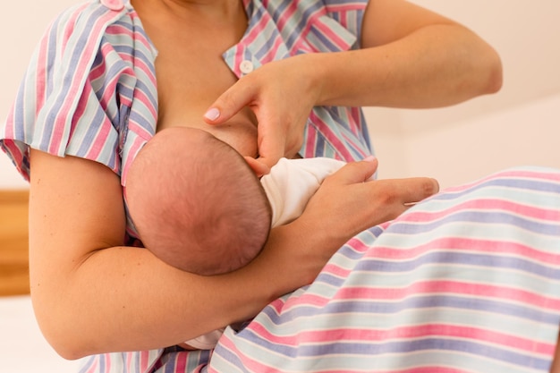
**Estimate the camera's range to the baby @ 212,202. Give it in millimeters. Just the number.**
828

**Check whether the distance from the camera to pixel 80,252 exceeds 630 millimetres.**
Yes.

**Between pixel 524,216 and pixel 388,205, which is nearer the lens?**
pixel 524,216

**I want to know how far pixel 135,38 is from the camera. Give it in millimeters. Just the number.**
1021

**Now find how far the baby @ 212,202 is from pixel 524,216. Give it in millimeters. Just the number.**
248

**Using depth, how far is pixel 135,38 from pixel 80,252, in millimeters? Just the number.**
251

